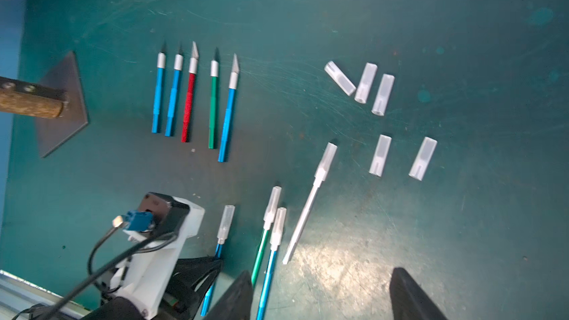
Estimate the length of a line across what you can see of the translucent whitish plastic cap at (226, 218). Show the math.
True span ≈ 4.9 cm
Edges: (220, 243), (230, 205)
Span in pixels = √((230 − 220)² + (243 − 205)²) = 39 px
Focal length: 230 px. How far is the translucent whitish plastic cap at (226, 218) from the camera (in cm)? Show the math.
Distance = focal length × true span / span in pixels = 230 × 4.9 / 39 = 28.9 cm
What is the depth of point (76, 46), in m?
0.420
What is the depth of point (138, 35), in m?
0.371
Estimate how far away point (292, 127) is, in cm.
27.8
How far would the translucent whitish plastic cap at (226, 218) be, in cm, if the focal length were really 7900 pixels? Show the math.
Distance = focal length × true span / span in pixels = 7900 × 4.9 / 39 = 992.6 cm
